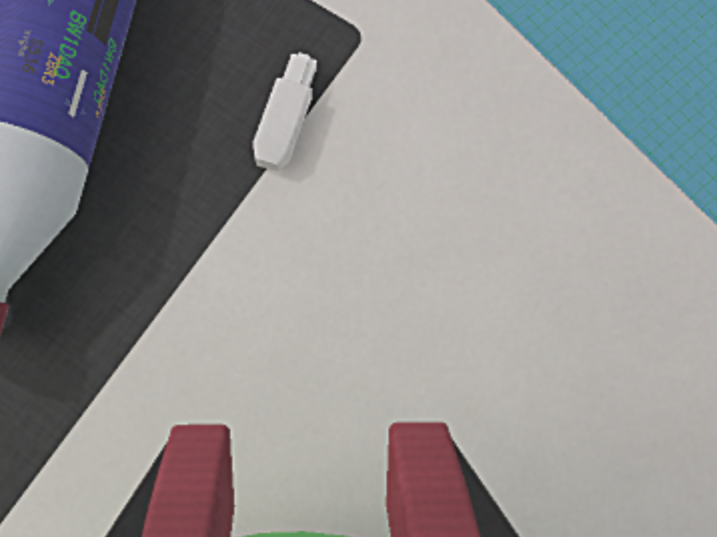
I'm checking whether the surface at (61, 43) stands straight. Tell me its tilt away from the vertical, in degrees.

54°

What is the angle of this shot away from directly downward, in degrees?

14°

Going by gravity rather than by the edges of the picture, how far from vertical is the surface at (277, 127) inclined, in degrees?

90°

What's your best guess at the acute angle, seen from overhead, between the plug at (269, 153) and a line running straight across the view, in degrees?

73°

